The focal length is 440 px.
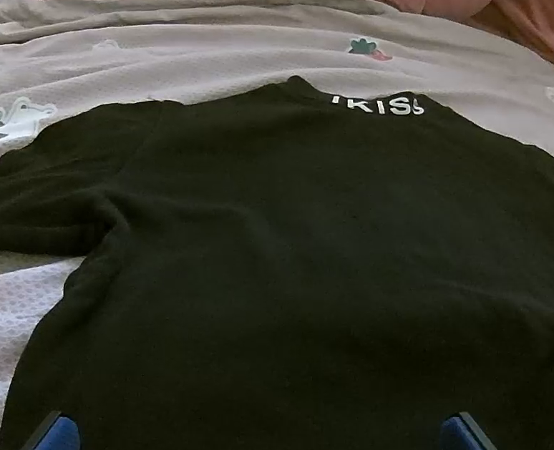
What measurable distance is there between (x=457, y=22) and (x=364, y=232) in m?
0.521

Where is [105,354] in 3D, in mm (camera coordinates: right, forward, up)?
(-67, 158, -49)

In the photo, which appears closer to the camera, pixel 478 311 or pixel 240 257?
pixel 478 311

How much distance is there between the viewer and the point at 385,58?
490mm

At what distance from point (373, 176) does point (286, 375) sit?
0.174m

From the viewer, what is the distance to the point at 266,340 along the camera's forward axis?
17.8cm

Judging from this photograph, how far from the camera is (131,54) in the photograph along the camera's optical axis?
450 mm

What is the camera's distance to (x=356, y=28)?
1.825 ft

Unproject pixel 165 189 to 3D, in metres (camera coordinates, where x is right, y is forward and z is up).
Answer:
(-0.067, 0.262, 0.022)

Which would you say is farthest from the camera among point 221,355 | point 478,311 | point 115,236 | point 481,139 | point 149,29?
point 149,29

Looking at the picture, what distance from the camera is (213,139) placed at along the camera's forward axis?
309mm

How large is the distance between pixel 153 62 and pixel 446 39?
41.0 centimetres

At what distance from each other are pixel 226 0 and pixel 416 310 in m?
0.507

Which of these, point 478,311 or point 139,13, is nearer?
point 478,311

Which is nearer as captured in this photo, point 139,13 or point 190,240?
point 190,240

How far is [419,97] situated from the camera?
0.413 metres

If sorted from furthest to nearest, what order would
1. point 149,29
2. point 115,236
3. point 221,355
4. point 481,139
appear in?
point 149,29, point 481,139, point 115,236, point 221,355

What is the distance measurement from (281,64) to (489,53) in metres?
0.343

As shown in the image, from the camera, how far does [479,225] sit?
0.903ft

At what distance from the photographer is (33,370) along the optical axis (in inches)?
5.57

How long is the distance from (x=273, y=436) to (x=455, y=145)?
0.300 meters

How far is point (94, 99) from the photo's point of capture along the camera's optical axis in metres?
0.366

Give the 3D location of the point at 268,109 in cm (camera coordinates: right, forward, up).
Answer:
(-0.7, 35.3, 9.5)
